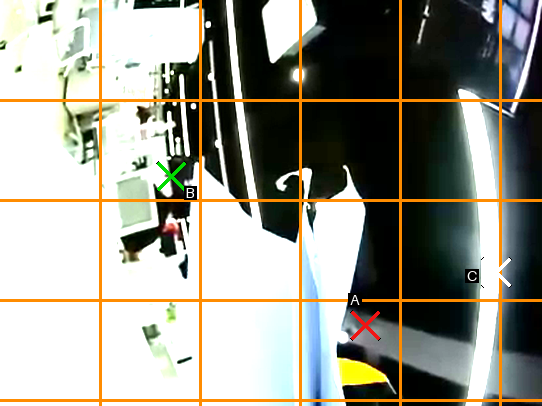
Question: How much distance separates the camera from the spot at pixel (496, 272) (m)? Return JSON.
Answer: {"value_m": 1.30}

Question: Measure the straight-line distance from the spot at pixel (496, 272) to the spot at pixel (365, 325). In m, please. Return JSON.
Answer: {"value_m": 1.87}

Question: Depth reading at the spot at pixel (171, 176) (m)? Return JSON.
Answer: {"value_m": 2.90}

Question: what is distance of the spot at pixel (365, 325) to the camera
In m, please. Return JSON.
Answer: {"value_m": 2.85}

